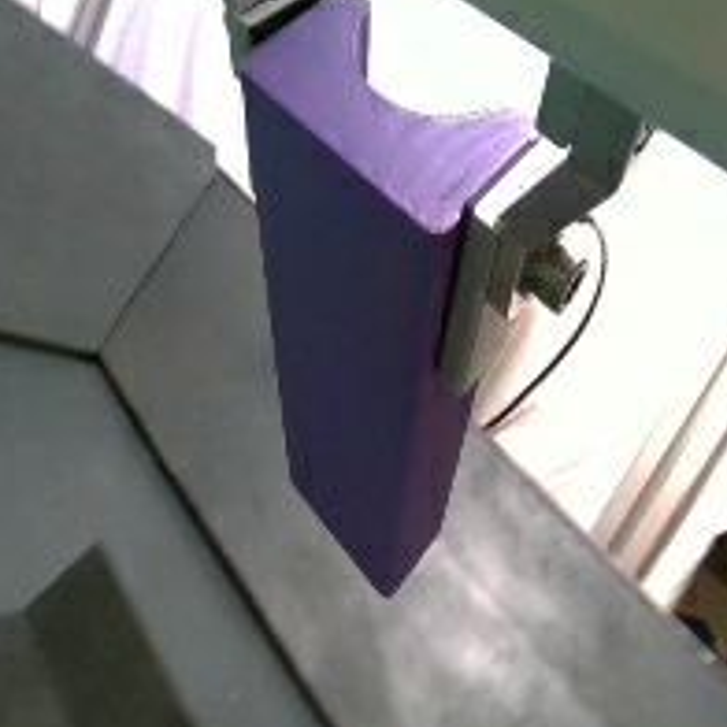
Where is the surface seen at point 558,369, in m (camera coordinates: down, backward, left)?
(0.004, -0.539, -0.177)

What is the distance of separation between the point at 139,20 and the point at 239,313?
1.947ft

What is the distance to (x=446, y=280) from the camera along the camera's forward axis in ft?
0.384

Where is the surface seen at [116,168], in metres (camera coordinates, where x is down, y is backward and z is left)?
(-0.132, -0.512, 0.223)

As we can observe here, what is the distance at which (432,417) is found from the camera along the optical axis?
0.156 m

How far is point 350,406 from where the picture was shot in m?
0.167

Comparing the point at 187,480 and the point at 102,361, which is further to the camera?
the point at 102,361

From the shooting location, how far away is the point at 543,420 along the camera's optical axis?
0.538m

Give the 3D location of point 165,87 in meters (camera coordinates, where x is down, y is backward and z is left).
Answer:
(-0.315, -0.866, 0.301)

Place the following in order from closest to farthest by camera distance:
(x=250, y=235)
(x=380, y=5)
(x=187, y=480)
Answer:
1. (x=187, y=480)
2. (x=250, y=235)
3. (x=380, y=5)

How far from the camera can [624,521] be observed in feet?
1.502

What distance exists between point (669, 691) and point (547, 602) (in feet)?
0.258

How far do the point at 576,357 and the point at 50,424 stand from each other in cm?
43.3

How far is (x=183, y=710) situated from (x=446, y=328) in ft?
0.610

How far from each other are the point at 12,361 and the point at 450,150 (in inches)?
15.89

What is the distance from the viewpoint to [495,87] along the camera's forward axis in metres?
0.616

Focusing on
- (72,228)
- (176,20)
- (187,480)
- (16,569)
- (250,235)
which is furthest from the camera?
(176,20)

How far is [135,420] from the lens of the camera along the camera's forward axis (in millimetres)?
457

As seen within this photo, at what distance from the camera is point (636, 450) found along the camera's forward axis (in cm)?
49.7

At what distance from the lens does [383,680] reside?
0.356 meters

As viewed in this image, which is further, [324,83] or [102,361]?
[102,361]
